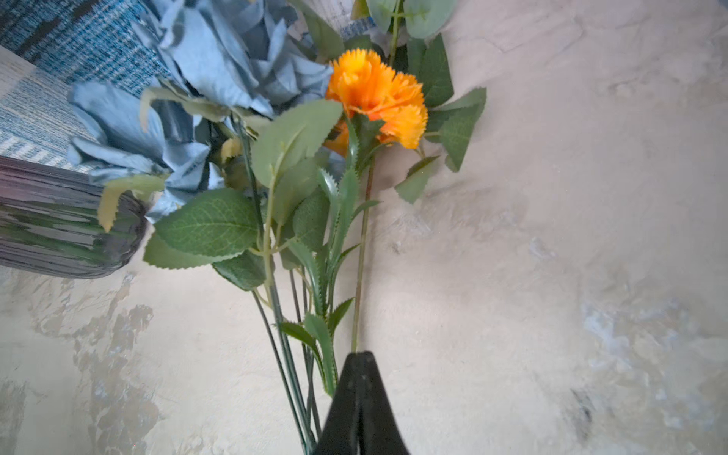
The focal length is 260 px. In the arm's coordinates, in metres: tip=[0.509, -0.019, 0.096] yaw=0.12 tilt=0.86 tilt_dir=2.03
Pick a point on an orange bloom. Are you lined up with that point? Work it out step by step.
Orange bloom: at (377, 92)
Going straight down, the gripper lands at: (405, 350)
Gap right in the image ~ 0.004 m
Gap up in the image ~ 0.134 m
Image right, in the arm's axes = (cos(yaw), sin(yaw)) = (cos(0.12), sin(0.12)) = (0.993, 0.120)
Image up, in the arm's axes = (-sin(yaw), cos(yaw)) = (-0.120, 0.993)
Move = gap right * image right + gap up * image up = 0.004 * (0.993, 0.120) + 0.134 * (-0.120, 0.993) = (-0.012, 0.134) m
New position = tip + move = (0.509, -0.019) + (-0.012, 0.134) = (0.497, 0.115) m
Length of the move = sqrt((-0.012)**2 + 0.134**2) = 0.135 m
Lined up (within 0.02 m)? 0.135 >= 0.02, so no
